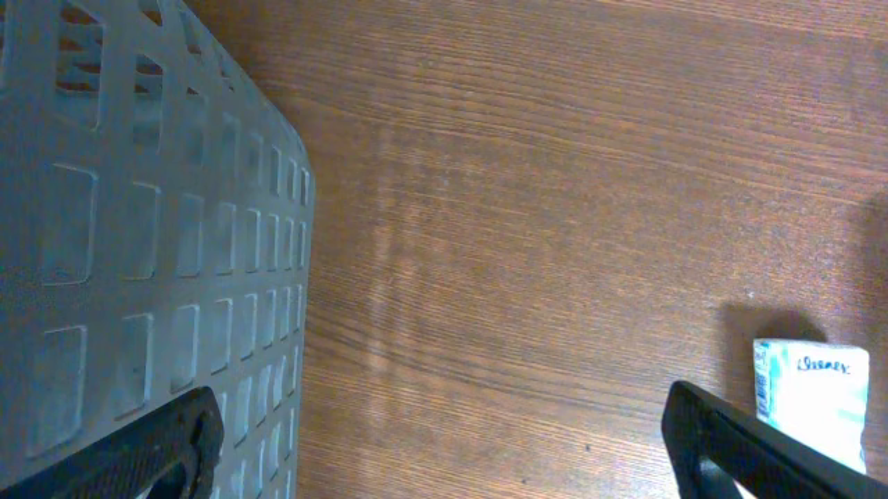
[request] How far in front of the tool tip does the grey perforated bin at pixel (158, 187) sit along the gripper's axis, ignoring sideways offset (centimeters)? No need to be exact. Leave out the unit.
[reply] 6
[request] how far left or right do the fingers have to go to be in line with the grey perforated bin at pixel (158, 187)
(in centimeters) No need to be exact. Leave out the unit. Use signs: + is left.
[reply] 9
